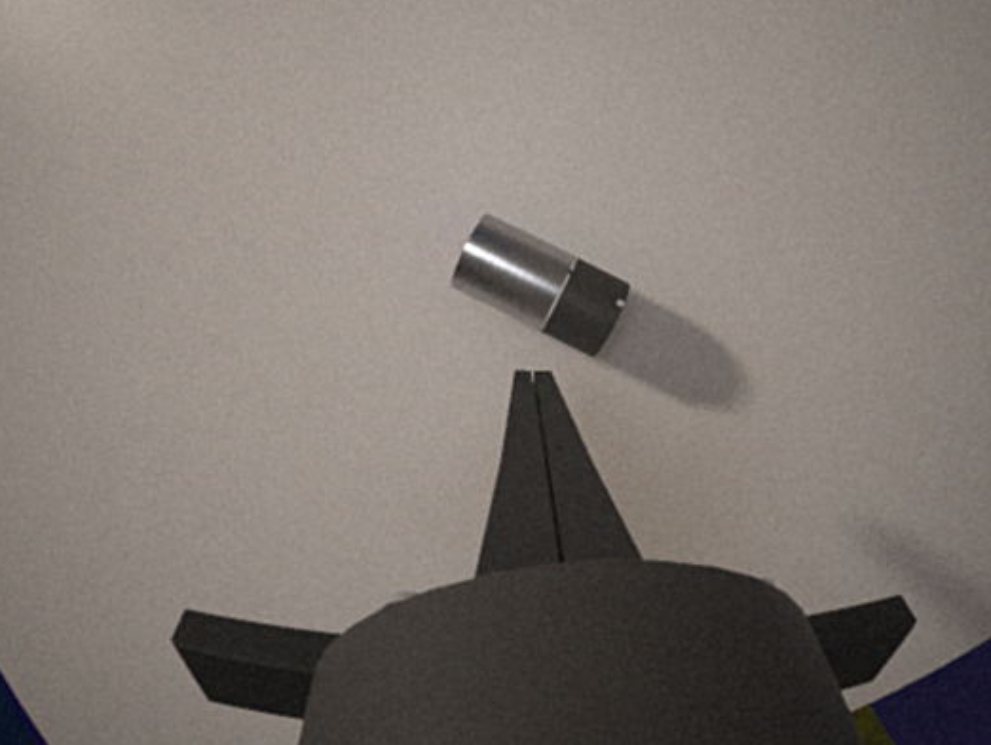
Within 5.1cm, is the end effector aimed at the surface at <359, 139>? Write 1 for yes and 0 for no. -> 0
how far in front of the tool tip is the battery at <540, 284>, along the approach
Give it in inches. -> approximately 1.7in
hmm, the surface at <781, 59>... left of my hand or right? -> right
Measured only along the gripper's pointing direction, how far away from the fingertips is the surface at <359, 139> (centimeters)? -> approximately 9.2cm
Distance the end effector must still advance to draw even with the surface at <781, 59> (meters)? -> approximately 0.086m
